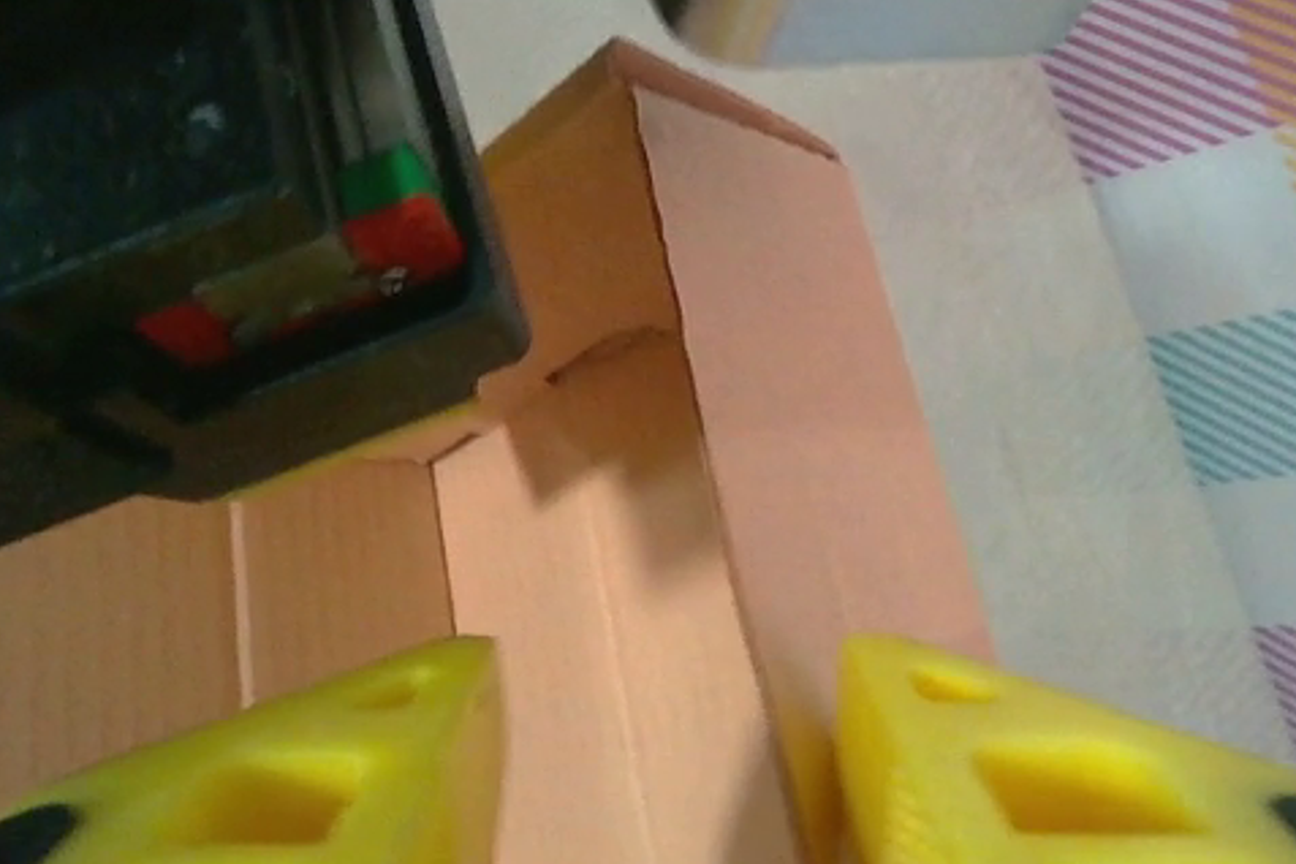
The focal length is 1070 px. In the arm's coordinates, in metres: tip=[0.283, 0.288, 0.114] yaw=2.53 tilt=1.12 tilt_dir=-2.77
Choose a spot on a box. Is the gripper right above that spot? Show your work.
Box: pixel (775, 542)
Where the gripper would land: (172, 705)
Gap right in the picture ≈ 0.013 m
Gap up in the picture ≈ 0.014 m
Picture right, in the arm's axes = (cos(yaw), sin(yaw)) = (cos(2.53), sin(2.53)) = (-0.819, 0.574)
Picture up, in the arm's axes = (-sin(yaw), cos(yaw)) = (-0.574, -0.819)
Move = gap right × picture right + gap up × picture up = 0.013 × (-0.819, 0.574) + 0.014 × (-0.574, -0.819) = (-0.019, -0.004) m
Target = tip + move = (0.283, 0.288) + (-0.019, -0.004) = (0.264, 0.284) m
Distance to move = √((-0.019)² + (-0.004)²) = 0.019 m
Lined up (within 0.02 m)? 0.019 < 0.02, so yes
